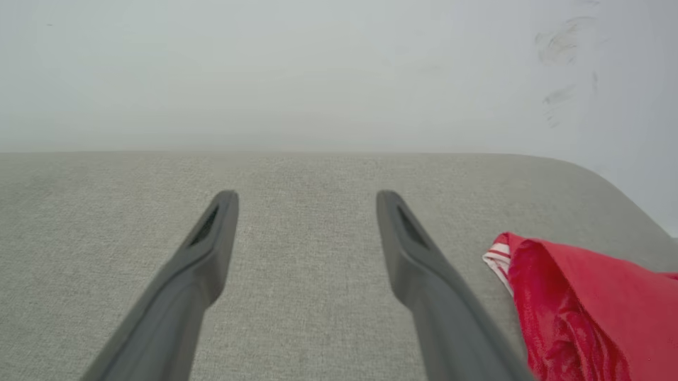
| the spot at <344, 23> z distance from camera (centimetres) | 54 |
| the spot at <499, 122> compared to the garment at <630, 333>, nearer | garment at <630, 333> |
| est. distance the spot at <344, 23> to the garment at <630, 333> (centimetres) | 50 |
| nearest to cam (the spot at <542, 314>|the spot at <613, 251>) | spot at <542, 314> |
| measured depth of the spot at <55, 75> (centimetres) | 58 |
